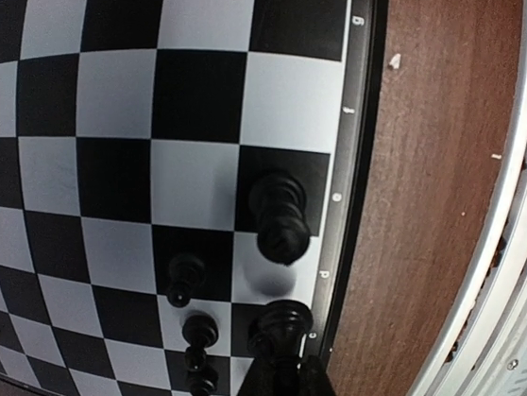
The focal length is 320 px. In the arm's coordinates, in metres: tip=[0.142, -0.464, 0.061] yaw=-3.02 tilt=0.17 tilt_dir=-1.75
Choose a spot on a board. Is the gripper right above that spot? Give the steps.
Board: pixel (139, 92)
Where the gripper would land: (286, 369)
Gap right in the picture ≈ -0.050 m
Gap up in the picture ≈ 0.087 m
Picture right, in the arm's axes = (cos(yaw), sin(yaw)) = (cos(-3.02), sin(-3.02)) = (-0.993, -0.121)
Picture up, in the arm's axes = (-sin(yaw), cos(yaw)) = (0.121, -0.993)
Move = gap right × picture right + gap up × picture up = -0.050 × (-0.993, -0.121) + 0.087 × (0.121, -0.993) = (0.060, -0.080) m
Goal = tip + move = (0.142, -0.464) + (0.060, -0.080) = (0.202, -0.544) m
Distance to move = √(0.060² + (-0.080)²) = 0.100 m
Lined up (within 0.02 m)? 0.100 ≥ 0.02, so no
